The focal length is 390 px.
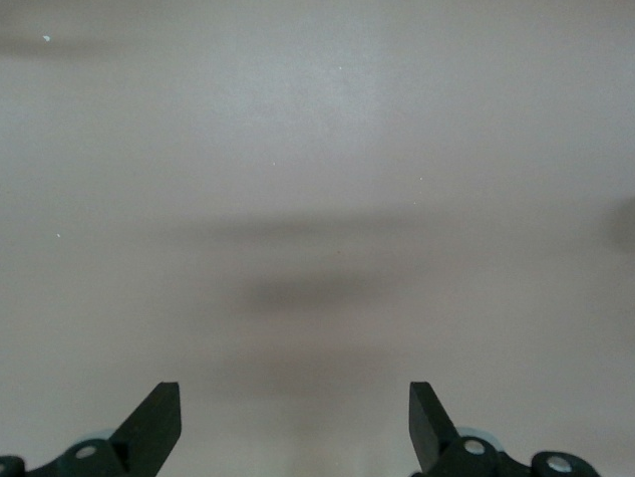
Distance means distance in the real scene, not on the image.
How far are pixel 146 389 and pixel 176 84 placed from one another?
1.465 ft

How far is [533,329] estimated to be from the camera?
579 mm

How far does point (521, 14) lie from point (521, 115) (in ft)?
0.392

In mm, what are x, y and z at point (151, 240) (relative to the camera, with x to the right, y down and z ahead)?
(-229, 3, 538)

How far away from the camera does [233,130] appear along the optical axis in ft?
1.652

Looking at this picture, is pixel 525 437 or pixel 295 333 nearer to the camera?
pixel 295 333

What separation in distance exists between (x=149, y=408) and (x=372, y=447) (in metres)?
0.594

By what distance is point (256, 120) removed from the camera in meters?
0.501

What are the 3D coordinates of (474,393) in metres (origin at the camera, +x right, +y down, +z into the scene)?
(0.248, 0.244, 0.604)

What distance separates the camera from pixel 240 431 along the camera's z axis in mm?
616

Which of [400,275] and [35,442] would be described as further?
[35,442]

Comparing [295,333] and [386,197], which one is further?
[295,333]

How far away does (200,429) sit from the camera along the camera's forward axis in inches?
24.21

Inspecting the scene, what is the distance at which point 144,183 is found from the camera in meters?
0.519

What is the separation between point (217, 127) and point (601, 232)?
0.550 m

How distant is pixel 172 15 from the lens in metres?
0.470

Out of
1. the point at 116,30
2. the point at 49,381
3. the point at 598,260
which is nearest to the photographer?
the point at 116,30

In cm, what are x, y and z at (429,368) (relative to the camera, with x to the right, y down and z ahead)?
(17.3, 19.9, 59.2)

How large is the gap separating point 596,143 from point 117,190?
25.30 inches

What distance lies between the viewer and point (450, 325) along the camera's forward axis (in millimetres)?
575

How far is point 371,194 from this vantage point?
526 millimetres

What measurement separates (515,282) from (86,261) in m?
0.613

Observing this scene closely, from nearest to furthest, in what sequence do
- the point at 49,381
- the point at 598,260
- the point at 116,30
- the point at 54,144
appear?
the point at 116,30
the point at 54,144
the point at 598,260
the point at 49,381
